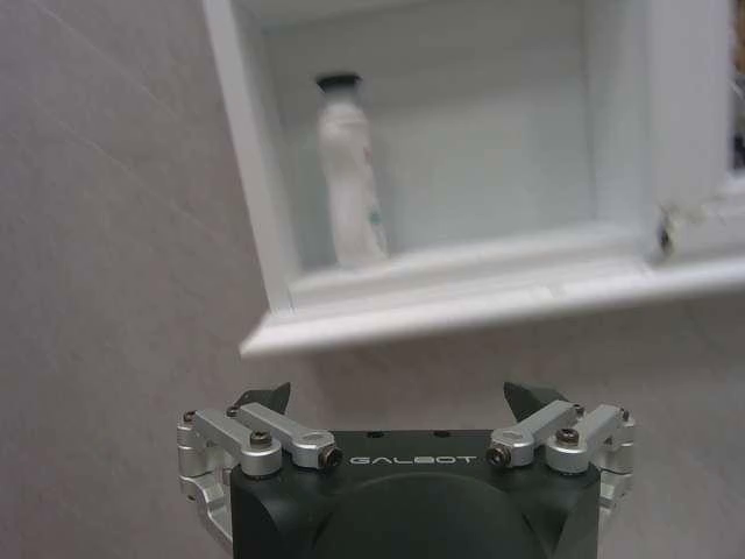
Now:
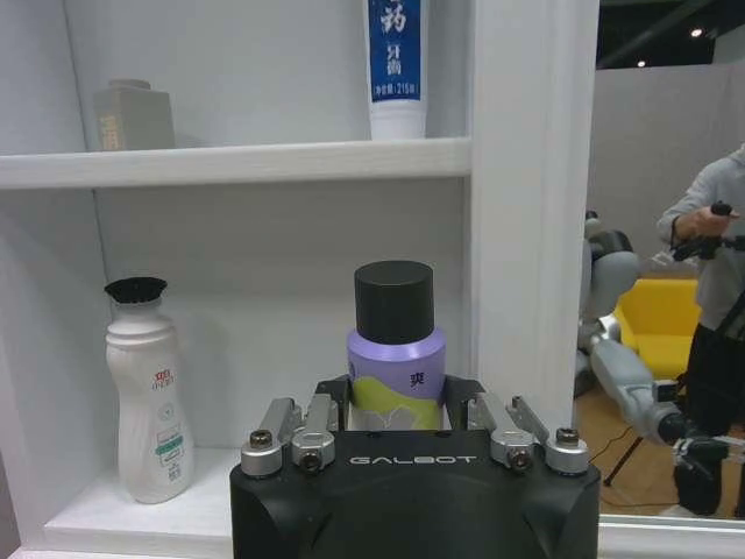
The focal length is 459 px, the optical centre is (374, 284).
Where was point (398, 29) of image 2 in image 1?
out of view
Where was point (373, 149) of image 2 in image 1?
out of view
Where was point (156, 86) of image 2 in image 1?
out of view
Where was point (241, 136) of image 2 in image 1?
out of view
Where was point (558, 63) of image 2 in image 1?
out of view
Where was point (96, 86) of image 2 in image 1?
out of view
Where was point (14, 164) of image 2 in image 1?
out of view
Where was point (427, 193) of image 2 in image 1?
out of view
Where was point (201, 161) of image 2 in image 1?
out of view
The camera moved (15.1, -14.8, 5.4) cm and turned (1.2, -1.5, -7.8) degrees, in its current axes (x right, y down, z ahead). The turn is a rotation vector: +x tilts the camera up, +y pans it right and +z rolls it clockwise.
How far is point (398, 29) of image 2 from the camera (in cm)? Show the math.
Same point in image 1: out of view, so can't triangulate
Depth ≈ 23.7 cm
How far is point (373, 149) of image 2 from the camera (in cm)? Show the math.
Same point in image 1: out of view, so can't triangulate
Depth ≈ 22.0 cm
